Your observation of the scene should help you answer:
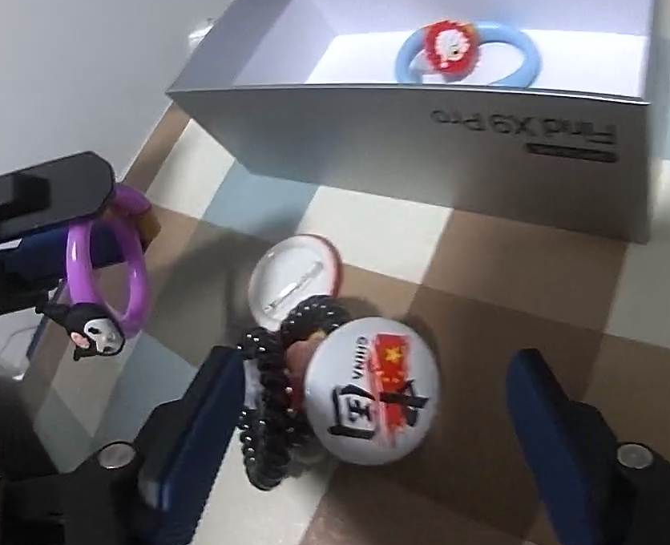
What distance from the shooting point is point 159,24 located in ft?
3.181

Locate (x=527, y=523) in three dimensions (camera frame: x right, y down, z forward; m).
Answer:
(0.051, 0.070, 0.115)

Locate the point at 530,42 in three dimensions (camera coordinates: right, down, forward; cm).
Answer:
(8.0, -9.4, 17.6)

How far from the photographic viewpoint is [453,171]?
146 millimetres

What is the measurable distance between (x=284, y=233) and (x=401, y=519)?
4.91 inches

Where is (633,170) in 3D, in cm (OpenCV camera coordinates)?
(7.2, -2.3, 10.1)

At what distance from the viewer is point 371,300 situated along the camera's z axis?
6.84 inches

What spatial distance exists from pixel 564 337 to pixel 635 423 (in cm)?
3.4

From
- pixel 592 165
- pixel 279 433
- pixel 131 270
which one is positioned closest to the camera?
pixel 592 165

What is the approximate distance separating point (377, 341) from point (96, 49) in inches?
40.77

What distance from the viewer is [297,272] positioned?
19.2 centimetres

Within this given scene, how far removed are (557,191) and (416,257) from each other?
0.058 metres

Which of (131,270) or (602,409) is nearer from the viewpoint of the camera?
(602,409)

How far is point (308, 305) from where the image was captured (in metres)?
0.162

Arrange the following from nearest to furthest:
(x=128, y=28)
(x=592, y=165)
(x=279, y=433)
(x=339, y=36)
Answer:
1. (x=592, y=165)
2. (x=279, y=433)
3. (x=339, y=36)
4. (x=128, y=28)

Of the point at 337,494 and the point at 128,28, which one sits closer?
the point at 337,494

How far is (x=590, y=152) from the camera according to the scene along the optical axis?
10.4 centimetres

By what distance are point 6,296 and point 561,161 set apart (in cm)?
20.3

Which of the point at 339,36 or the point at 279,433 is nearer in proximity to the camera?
the point at 279,433

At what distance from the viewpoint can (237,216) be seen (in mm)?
230

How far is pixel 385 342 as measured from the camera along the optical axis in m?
0.137

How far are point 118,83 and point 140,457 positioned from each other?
1.072m

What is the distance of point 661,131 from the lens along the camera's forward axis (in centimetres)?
11.4
